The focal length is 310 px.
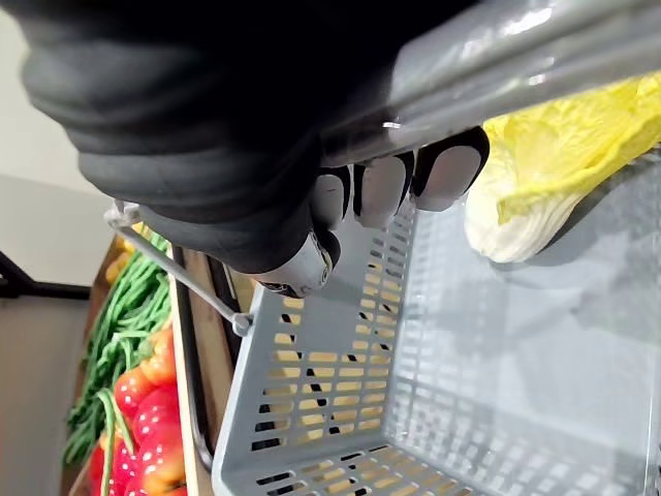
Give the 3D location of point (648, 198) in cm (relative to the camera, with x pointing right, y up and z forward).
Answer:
(21.4, 3.9, 20.1)

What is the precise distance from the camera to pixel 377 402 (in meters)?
0.32

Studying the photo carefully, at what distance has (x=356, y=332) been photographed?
0.31 meters

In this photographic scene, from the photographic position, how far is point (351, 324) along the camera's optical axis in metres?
0.30

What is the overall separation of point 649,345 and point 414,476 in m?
0.19

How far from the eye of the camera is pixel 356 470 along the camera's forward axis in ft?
0.86

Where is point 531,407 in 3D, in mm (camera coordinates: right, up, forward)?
(161, -114, 238)

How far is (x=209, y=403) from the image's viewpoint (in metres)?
0.41

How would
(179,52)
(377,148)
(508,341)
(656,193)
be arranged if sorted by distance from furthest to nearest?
1. (508,341)
2. (656,193)
3. (377,148)
4. (179,52)

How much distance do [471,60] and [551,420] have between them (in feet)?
0.90

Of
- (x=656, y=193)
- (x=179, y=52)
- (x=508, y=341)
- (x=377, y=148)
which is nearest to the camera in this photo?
(x=179, y=52)

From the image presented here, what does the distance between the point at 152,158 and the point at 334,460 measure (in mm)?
290

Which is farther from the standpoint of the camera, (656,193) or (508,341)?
(508,341)

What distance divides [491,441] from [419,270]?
0.533 feet

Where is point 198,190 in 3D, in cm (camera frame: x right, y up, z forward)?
(-2.3, 1.3, 5.9)

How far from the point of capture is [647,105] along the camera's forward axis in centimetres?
15.1

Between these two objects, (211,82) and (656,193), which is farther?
(656,193)

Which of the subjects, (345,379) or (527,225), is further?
(345,379)

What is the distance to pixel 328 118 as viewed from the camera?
0.07 m

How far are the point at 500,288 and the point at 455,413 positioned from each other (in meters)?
0.12

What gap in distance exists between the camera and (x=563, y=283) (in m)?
0.24

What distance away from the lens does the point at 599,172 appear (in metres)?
0.18

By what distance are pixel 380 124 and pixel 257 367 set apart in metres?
0.22
